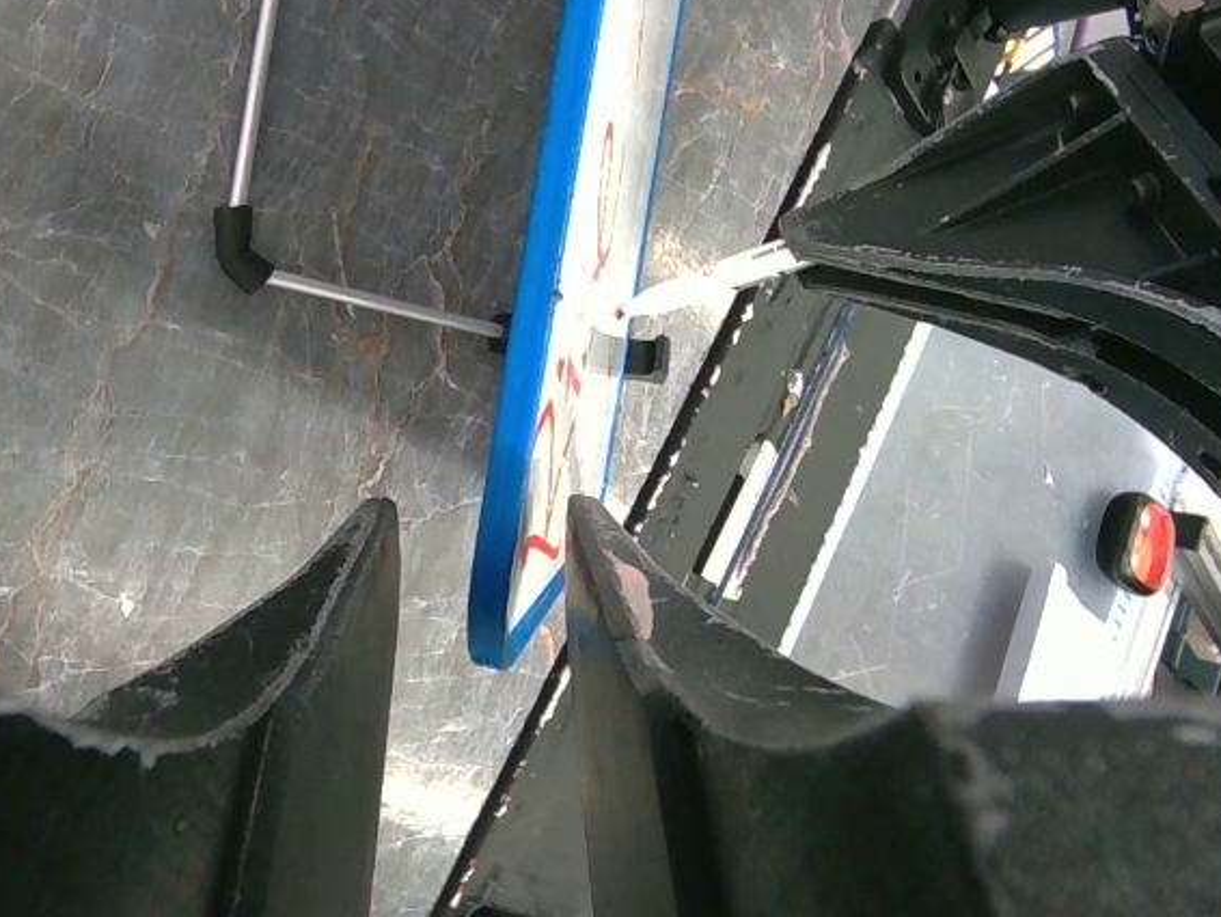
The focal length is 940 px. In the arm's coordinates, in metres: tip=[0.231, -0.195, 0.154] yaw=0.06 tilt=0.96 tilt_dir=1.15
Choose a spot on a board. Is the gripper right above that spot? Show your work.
Board: pixel (574, 247)
Spot straight below the gripper: (479, 518)
Gap right in the image ≈ 0.011 m
Gap up in the image ≈ 0.042 m
Image right, in the arm's axes = (cos(yaw), sin(yaw)) = (cos(0.06), sin(0.06)) = (0.998, 0.060)
Image up, in the arm's axes = (-sin(yaw), cos(yaw)) = (-0.060, 0.998)
Move = gap right * image right + gap up * image up = 0.011 * (0.998, 0.060) + 0.042 * (-0.060, 0.998) = (0.008, 0.043) m
Goal = tip + move = (0.231, -0.195) + (0.008, 0.043) = (0.239, -0.152) m
Distance to move = sqrt(0.008^2 + 0.043^2) = 0.044 m
Lined up (within 0.02 m)? 0.044 >= 0.02, so no
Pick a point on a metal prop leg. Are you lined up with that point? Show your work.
Metal prop leg: pixel (244, 264)
Spot straight below the gripper: (479, 518)
Gap right in the image ≈ 0.012 m, after correcting for the viewing angle (in raw pixels, the point is left of the landing spot)
Gap up in the image ≈ 0.049 m
Image right, in the arm's axes = (cos(yaw), sin(yaw)) = (cos(0.06), sin(0.06)) = (0.998, 0.060)
Image up, in the arm's axes = (-sin(yaw), cos(yaw)) = (-0.060, 0.998)
Move = gap right * image right + gap up * image up = 0.012 * (0.998, 0.060) + 0.049 * (-0.060, 0.998) = (0.009, 0.050) m
Goal = tip + move = (0.231, -0.195) + (0.009, 0.050) = (0.240, -0.145) m
Distance to move = sqrt(0.009^2 + 0.050^2) = 0.051 m
Lined up (within 0.02 m)? 0.051 >= 0.02, so no
